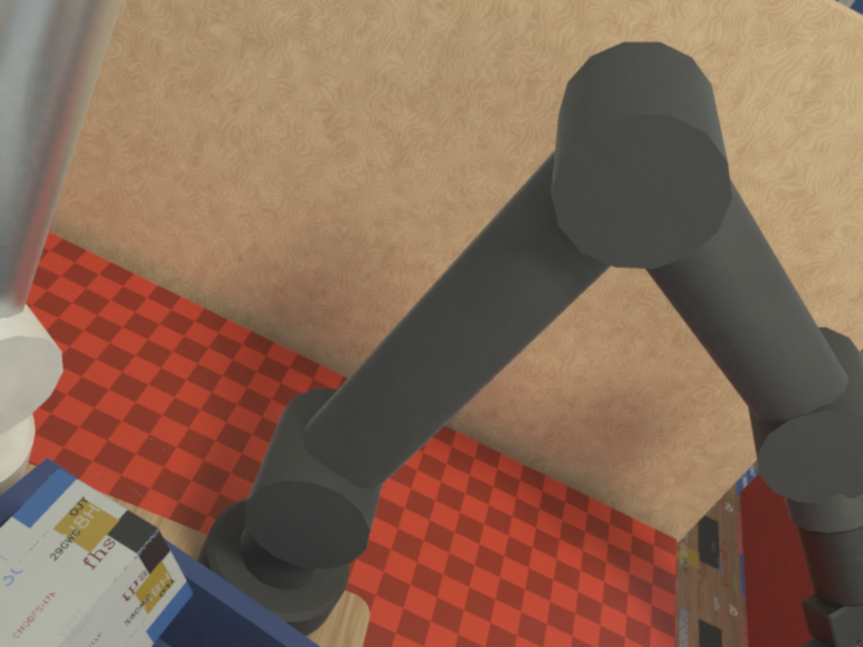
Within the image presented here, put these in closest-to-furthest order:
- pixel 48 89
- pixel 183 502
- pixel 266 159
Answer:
pixel 48 89
pixel 183 502
pixel 266 159

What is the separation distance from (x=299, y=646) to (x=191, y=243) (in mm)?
406

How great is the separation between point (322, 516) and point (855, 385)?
0.34 metres

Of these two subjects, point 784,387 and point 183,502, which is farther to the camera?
point 183,502

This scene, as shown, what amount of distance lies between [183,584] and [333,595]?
186 millimetres

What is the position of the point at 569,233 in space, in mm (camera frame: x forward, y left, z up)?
(454, -64, 42)

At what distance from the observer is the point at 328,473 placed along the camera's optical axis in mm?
588

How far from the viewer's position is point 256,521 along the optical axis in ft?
1.99

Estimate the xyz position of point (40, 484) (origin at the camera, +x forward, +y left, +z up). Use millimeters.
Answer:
(601, 238, -98)

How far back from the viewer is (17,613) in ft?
1.46

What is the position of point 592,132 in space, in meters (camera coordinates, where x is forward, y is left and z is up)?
(0.423, -0.069, 0.082)

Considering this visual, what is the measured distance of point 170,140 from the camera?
0.82m

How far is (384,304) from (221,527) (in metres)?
0.26

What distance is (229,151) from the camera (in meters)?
0.81

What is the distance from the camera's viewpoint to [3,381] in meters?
0.58

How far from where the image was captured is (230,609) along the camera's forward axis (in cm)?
59.4

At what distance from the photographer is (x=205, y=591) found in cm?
59.6

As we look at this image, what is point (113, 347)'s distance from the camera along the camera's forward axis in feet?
2.66

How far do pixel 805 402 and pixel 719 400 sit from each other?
0.27 metres

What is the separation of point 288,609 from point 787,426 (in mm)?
341

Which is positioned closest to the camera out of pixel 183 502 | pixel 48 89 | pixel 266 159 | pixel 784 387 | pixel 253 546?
pixel 48 89

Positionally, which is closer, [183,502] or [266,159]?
[183,502]
